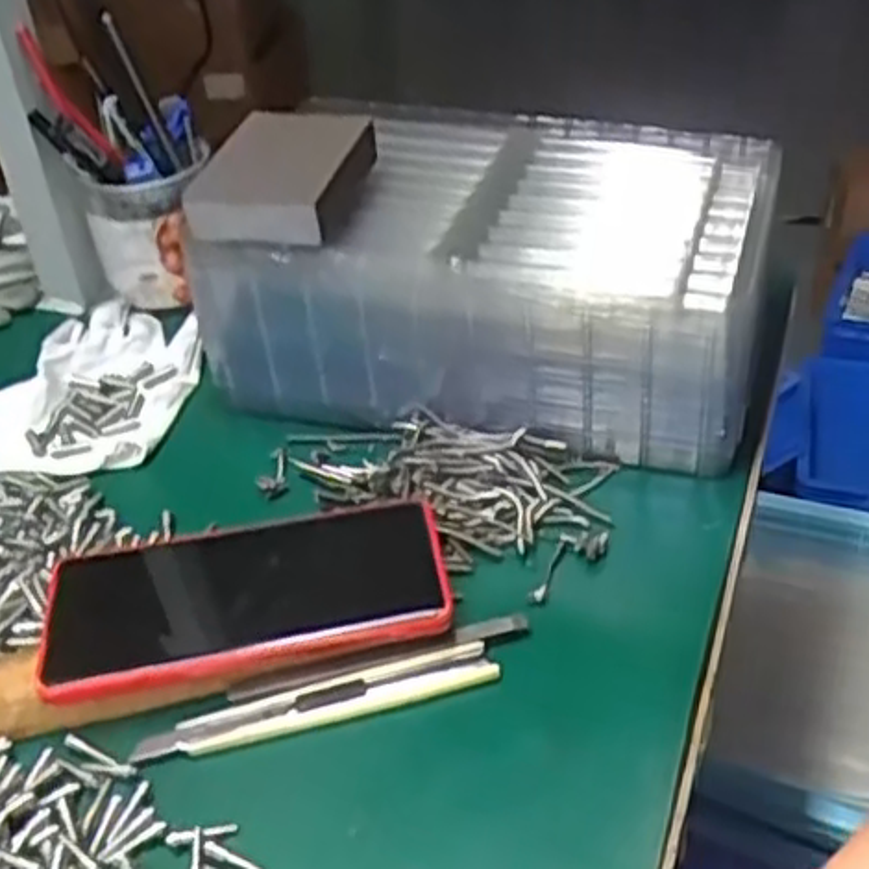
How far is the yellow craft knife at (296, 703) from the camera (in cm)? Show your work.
Edge pixels: (129, 759), (492, 662)
True span across the line of sight ≈ 15.0 cm
Apparent span = √((492 - 129)² + (759 - 662)²) = 376 px
Focal length ≈ 1100 px
Depth = focal length × true span / apparent span = 1100 × 15.0 / 376 = 43.9 cm
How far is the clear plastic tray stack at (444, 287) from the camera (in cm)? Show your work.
Edge pixels: (186, 225), (761, 303)
True span across the line of sight ≈ 31.5 cm
Apparent span = √((761 - 186)² + (303 - 225)²) = 580 px
Depth = focal length × true span / apparent span = 1100 × 31.5 / 580 = 59.7 cm
